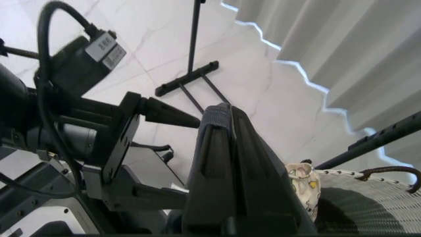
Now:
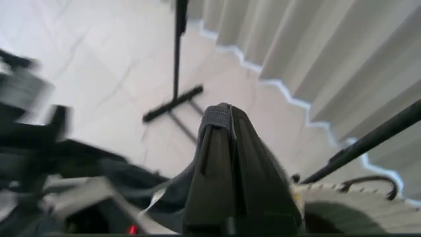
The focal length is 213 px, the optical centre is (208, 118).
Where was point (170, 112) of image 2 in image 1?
[183, 87]
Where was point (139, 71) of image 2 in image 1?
[154, 42]
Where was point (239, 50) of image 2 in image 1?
[258, 27]
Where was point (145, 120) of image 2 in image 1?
[157, 94]
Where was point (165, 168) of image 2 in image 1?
[176, 142]
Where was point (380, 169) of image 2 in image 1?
[396, 160]
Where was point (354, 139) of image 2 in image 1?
[373, 130]
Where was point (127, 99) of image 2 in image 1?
[141, 70]
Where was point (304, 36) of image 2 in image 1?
[333, 14]
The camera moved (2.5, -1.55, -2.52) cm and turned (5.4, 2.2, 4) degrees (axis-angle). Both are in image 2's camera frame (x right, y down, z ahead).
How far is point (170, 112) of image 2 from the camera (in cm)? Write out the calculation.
Same point in image 1: (183, 87)
Lens distortion: small
With the camera's turn undone = (183, 87) rotated by (-5.4, -2.2, -4) degrees = (174, 109)
Shift in x = 174 - 170 = 4 px, too small to triangulate
Depth by eye ≈ 116.3 cm
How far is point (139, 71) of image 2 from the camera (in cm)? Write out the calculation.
Same point in image 1: (154, 42)
Lens distortion: small
With the camera's turn undone = (154, 42) rotated by (-5.4, -2.2, -4) degrees = (142, 67)
Shift in y = 67 - 71 = -4 px, too small to triangulate
Depth by eye ≈ 131.4 cm
